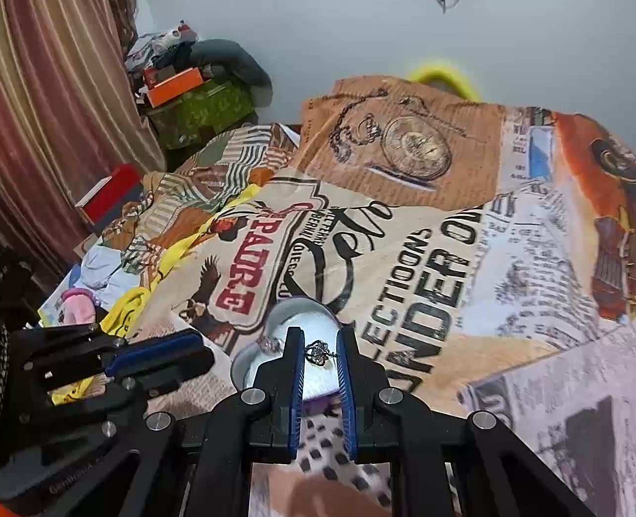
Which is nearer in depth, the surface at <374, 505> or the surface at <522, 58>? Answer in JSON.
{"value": "surface at <374, 505>"}
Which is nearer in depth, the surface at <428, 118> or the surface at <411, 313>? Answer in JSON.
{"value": "surface at <411, 313>"}
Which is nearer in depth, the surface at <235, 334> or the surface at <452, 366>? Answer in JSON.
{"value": "surface at <452, 366>"}
